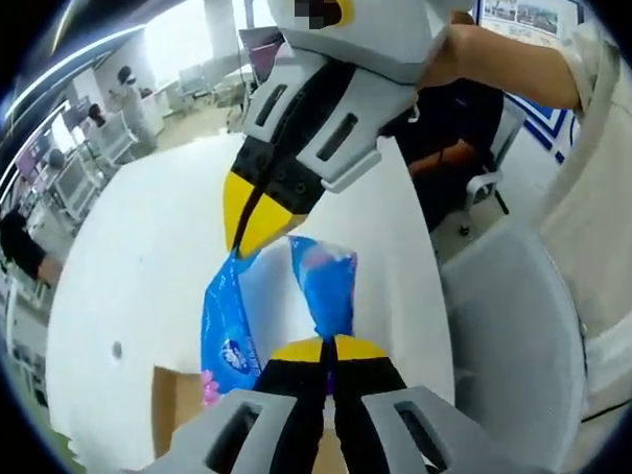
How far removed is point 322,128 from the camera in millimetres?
97

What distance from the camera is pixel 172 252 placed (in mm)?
387

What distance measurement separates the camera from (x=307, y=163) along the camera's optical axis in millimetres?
100

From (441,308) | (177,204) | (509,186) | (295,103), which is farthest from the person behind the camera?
(509,186)

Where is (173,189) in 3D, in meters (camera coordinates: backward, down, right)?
(-0.512, -0.131, -0.397)

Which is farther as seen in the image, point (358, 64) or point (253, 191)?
point (253, 191)

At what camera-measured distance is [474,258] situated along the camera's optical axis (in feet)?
0.845

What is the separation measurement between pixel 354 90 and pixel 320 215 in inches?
12.60

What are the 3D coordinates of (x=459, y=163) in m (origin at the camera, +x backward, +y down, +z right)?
(-0.707, -0.296, 0.563)

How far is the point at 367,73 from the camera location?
8.2cm

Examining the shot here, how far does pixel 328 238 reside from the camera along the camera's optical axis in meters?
0.373

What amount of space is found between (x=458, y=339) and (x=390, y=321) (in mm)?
122

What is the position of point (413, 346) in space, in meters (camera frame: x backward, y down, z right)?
(-0.257, 0.152, 0.132)

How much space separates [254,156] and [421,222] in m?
0.354

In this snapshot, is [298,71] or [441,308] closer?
[298,71]

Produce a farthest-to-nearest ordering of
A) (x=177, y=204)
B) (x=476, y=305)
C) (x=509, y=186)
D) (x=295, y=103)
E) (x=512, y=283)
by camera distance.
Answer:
(x=509, y=186) > (x=177, y=204) > (x=476, y=305) > (x=512, y=283) > (x=295, y=103)

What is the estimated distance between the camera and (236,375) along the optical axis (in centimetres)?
9.4

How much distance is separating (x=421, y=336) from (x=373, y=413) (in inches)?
10.74

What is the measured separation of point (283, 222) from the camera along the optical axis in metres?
0.108

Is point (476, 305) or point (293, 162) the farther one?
point (476, 305)

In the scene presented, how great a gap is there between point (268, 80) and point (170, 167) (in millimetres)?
682

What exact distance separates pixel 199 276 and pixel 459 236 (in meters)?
1.403

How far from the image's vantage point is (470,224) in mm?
1232
